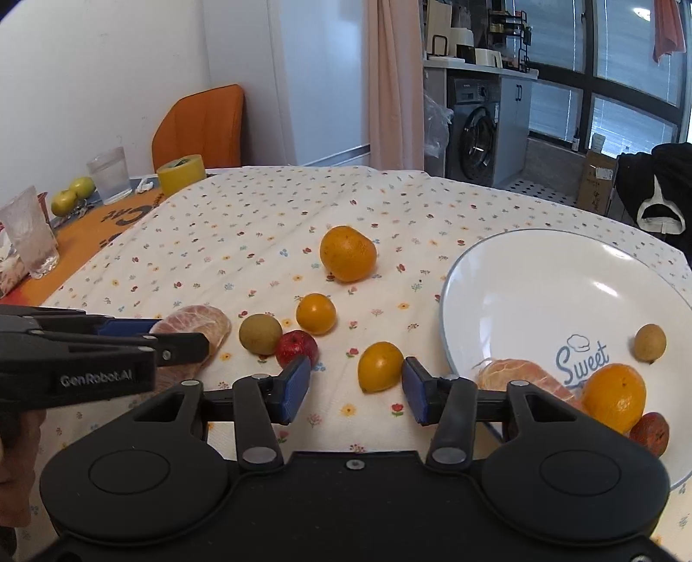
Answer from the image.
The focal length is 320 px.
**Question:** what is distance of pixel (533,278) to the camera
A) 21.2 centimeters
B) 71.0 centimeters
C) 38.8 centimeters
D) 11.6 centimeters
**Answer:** A

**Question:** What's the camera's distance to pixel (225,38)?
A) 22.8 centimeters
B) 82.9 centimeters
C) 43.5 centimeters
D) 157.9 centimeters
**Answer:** B

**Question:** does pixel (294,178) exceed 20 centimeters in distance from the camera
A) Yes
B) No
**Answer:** A

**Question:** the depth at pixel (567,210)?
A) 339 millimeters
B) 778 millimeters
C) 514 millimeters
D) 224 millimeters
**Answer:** A

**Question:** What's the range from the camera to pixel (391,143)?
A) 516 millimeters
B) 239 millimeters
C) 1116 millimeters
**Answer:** C

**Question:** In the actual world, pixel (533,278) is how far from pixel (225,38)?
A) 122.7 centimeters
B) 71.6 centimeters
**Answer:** A

